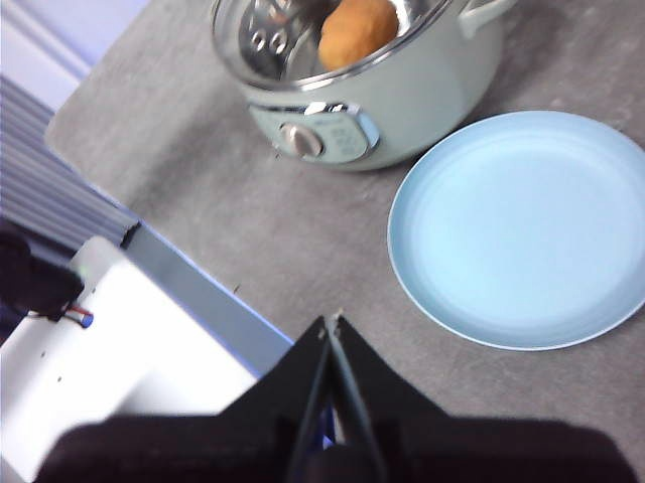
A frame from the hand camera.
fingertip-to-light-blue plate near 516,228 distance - 0.277 m
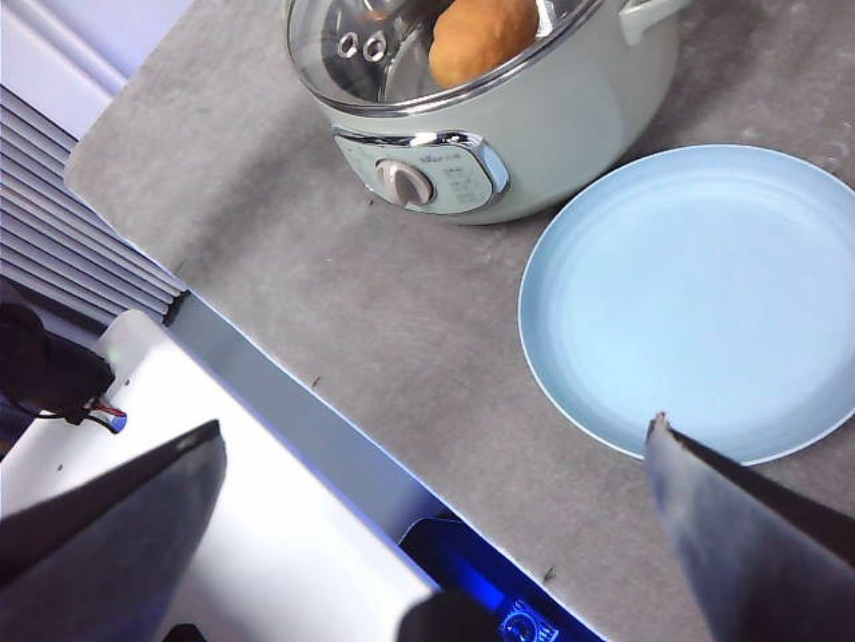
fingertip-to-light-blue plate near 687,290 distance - 0.278 m
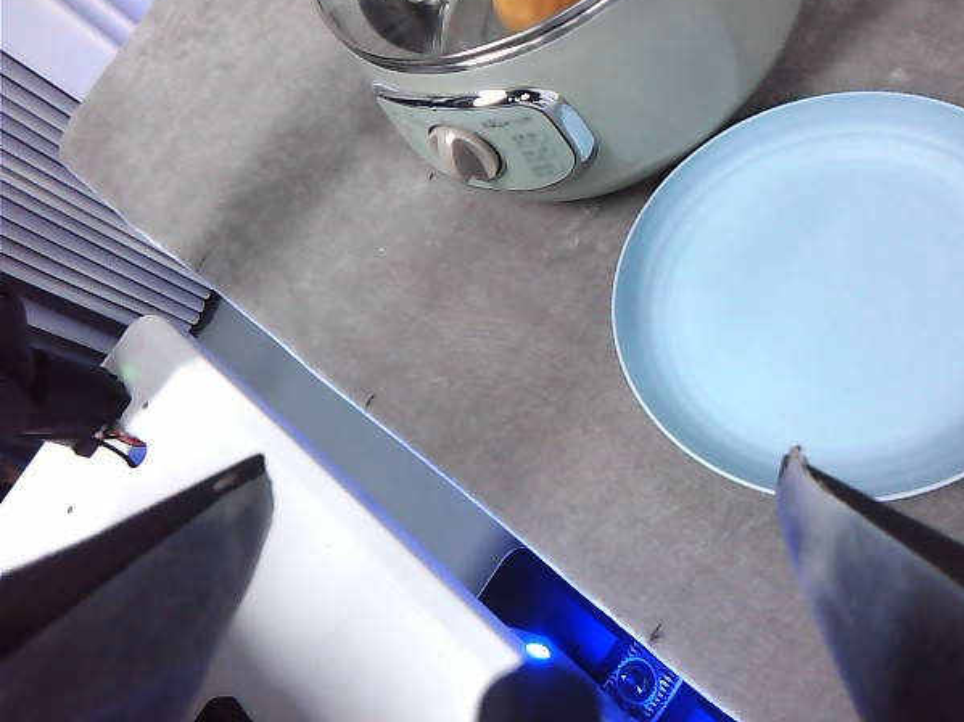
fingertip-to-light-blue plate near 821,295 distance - 0.260 m
